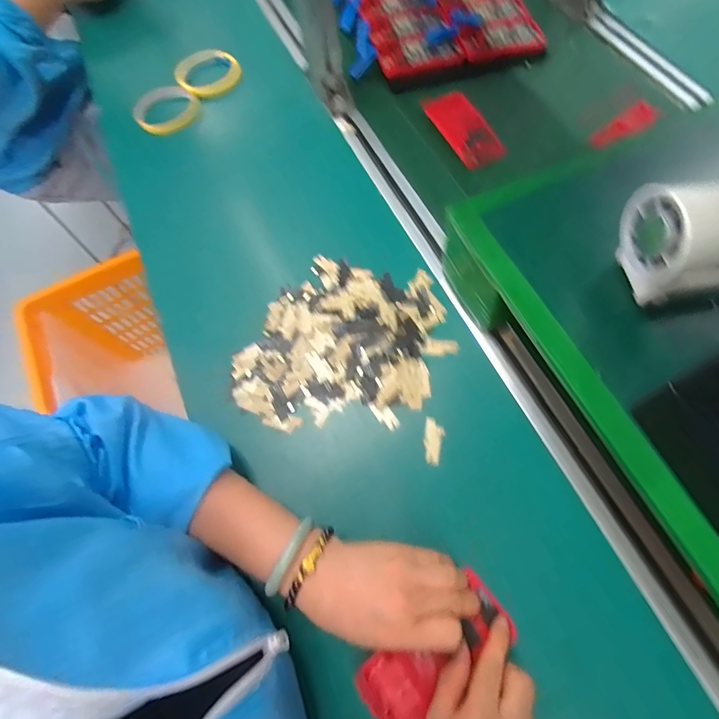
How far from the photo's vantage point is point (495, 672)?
318 mm

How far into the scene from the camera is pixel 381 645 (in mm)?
308

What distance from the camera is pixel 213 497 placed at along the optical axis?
364mm

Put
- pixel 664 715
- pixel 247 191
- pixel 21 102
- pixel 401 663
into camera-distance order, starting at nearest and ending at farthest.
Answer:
1. pixel 401 663
2. pixel 664 715
3. pixel 21 102
4. pixel 247 191

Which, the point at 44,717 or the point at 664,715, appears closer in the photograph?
the point at 44,717

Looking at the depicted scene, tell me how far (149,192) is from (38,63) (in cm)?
47.2

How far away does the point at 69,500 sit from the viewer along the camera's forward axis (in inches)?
10.50

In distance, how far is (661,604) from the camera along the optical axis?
431 millimetres

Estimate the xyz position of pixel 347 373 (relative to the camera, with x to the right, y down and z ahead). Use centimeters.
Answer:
(-1.0, 1.3, 44.3)

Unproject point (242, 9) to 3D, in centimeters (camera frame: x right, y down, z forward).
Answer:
(-21.7, -65.7, 77.1)

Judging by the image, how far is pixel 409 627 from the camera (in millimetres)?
307

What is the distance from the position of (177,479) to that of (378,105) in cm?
54.0

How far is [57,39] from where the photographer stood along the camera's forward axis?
0.820 m

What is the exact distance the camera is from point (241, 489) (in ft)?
1.238

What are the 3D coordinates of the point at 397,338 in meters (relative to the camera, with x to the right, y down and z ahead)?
(0.042, -0.025, 0.450)

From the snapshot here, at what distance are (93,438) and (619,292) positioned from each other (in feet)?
1.438

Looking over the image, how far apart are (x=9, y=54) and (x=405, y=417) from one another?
0.855 metres

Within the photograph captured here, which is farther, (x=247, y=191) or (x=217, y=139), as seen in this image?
(x=247, y=191)

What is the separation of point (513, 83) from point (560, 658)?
847mm

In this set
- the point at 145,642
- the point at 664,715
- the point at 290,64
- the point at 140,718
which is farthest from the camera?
the point at 290,64

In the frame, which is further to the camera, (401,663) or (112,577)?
(401,663)

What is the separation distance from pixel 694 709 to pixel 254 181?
141.0 cm

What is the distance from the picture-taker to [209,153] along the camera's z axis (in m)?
1.148
